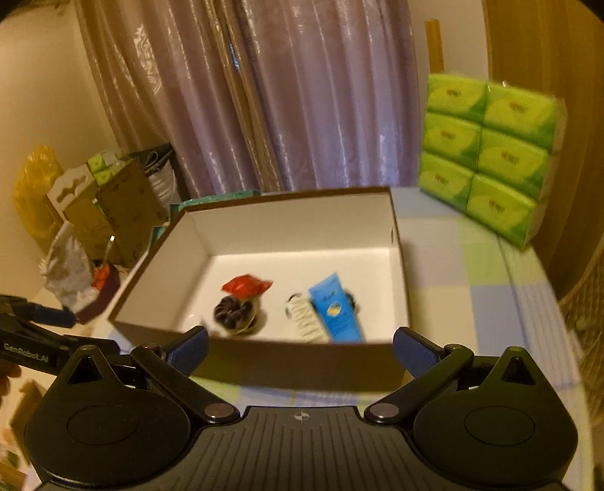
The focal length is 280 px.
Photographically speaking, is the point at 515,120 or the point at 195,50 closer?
the point at 515,120

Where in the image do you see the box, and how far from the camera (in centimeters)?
(302, 362), 24.7 centimeters

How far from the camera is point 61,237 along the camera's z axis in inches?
32.84

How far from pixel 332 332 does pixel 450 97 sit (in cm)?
44.9

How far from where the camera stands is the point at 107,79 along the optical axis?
3.948ft

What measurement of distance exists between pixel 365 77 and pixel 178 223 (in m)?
1.12

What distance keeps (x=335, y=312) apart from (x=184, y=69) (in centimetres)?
147.2

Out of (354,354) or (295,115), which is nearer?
(354,354)

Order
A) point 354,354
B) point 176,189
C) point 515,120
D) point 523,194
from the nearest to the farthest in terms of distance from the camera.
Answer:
point 354,354
point 515,120
point 523,194
point 176,189

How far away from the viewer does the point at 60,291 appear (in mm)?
856

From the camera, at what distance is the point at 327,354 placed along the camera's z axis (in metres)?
0.23

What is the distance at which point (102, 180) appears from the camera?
3.801ft

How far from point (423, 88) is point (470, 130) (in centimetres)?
79.2

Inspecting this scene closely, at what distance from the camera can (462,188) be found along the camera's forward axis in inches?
17.57

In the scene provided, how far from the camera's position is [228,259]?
1.687ft

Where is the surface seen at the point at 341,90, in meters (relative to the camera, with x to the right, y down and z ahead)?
(0.191, -0.812, 1.152)

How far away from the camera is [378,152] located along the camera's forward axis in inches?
52.55

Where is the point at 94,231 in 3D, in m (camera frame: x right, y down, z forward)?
(-0.908, -0.132, 0.991)
